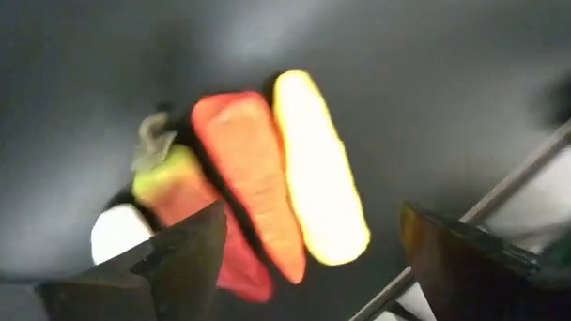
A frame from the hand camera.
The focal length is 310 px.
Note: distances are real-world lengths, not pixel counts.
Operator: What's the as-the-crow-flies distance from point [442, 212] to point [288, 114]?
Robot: ~7 inches
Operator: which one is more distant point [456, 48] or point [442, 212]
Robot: point [442, 212]
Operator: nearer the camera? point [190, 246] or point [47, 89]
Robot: point [190, 246]
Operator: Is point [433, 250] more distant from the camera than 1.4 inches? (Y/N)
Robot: Y
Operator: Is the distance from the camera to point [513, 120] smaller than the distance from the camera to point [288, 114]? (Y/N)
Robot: N
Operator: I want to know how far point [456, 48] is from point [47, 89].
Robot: ~9 inches
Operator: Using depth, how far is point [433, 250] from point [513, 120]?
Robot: ~8 inches
